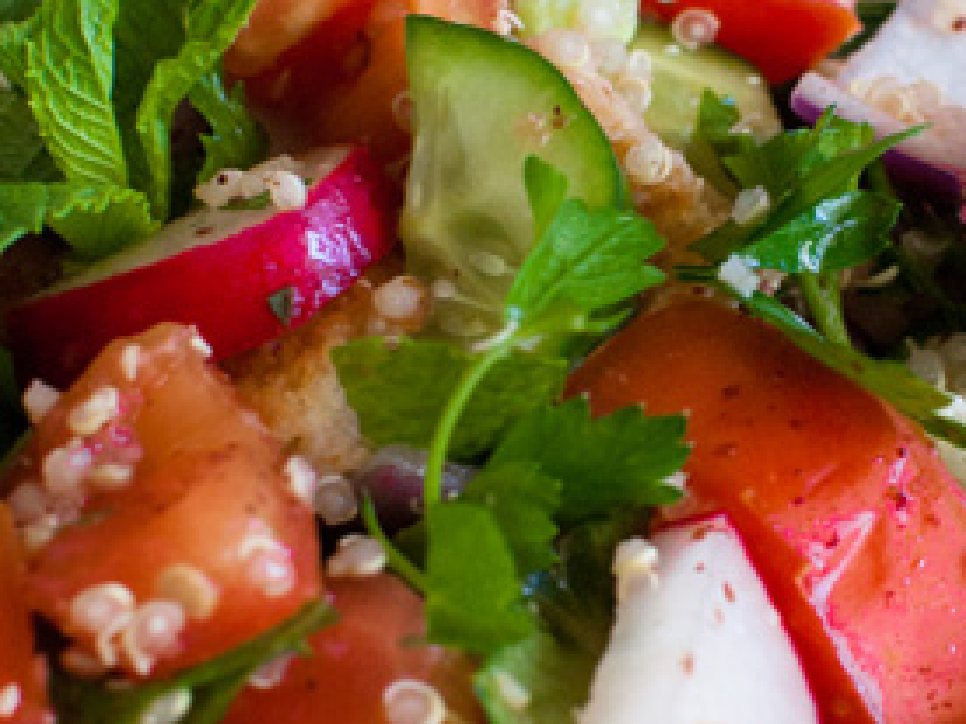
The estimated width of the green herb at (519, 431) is 21 millimeters.
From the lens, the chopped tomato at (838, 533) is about 216 millimeters away.
